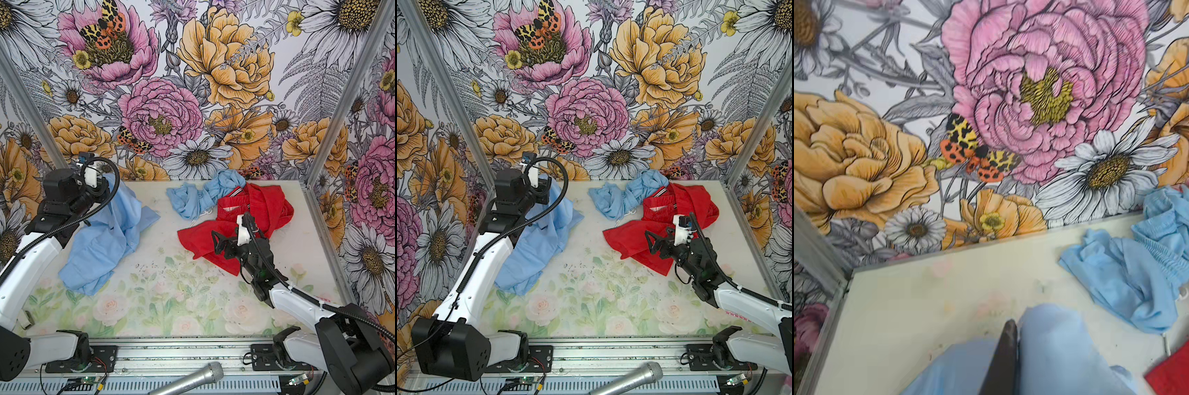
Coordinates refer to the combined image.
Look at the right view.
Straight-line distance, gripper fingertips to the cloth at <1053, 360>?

2.3 cm

